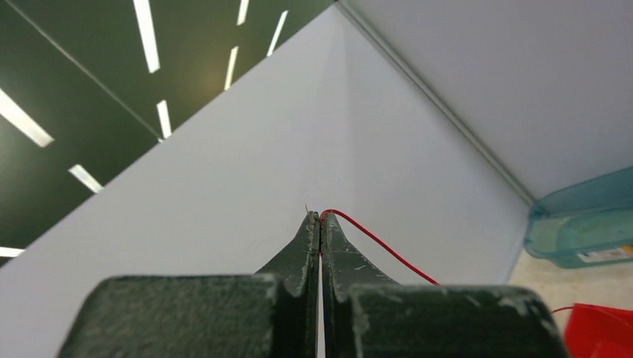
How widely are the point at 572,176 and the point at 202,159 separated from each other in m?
1.01

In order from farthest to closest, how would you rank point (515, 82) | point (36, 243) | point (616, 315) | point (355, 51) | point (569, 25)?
1. point (355, 51)
2. point (515, 82)
3. point (569, 25)
4. point (36, 243)
5. point (616, 315)

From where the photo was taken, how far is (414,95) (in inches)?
39.75

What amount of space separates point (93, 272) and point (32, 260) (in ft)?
0.33

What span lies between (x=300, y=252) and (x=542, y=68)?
36.03 inches

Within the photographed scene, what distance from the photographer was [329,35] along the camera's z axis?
3.094 feet

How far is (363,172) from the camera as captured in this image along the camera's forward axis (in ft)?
2.90

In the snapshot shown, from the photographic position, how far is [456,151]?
3.347 feet

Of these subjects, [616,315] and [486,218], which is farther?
[486,218]

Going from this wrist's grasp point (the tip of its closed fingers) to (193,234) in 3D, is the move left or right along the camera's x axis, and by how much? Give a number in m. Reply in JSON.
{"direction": "left", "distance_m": 0.277}

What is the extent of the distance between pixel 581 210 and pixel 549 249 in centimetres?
19.4

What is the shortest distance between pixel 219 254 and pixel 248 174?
19.3 centimetres

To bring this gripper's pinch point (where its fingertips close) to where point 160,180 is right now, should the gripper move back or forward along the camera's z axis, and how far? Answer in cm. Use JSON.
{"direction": "forward", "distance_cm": 54.5}

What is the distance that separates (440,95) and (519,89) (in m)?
0.23

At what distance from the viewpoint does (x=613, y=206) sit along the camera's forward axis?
848 millimetres

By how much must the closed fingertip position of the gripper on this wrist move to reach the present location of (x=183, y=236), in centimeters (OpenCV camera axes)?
(-29.6, 10.4, 53.7)

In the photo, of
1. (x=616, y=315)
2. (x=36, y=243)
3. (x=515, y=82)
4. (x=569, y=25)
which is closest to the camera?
(x=616, y=315)

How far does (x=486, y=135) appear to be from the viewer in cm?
101.2

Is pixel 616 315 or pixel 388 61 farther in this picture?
pixel 388 61

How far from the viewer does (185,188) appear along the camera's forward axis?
710 mm

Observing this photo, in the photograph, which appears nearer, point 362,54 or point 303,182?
point 303,182

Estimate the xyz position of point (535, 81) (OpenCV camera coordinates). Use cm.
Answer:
(54.1, -24.6, 80.6)

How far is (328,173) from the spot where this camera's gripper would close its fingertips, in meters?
0.69

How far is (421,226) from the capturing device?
0.91m

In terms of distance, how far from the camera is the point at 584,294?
0.107 ft

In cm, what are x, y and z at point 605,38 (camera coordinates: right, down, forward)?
(58.9, -29.2, 66.2)

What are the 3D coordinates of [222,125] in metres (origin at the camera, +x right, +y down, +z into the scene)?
(-0.237, -0.128, 0.771)
